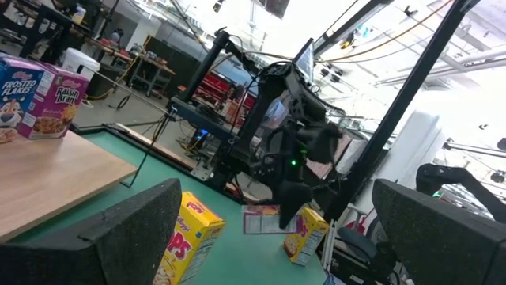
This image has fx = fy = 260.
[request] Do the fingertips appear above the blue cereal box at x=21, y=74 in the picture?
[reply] No.
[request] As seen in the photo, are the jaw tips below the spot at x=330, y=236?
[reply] No.
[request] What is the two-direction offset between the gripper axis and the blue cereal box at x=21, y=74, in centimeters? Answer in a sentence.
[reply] The in-plane displacement from the gripper axis to the blue cereal box at x=21, y=74 amounts to 33.3 cm to the left and 2.8 cm up.
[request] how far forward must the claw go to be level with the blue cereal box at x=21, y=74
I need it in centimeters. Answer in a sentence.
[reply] Measured along the approach axis, the fingertips are short of the blue cereal box at x=21, y=74 by 26.4 cm.
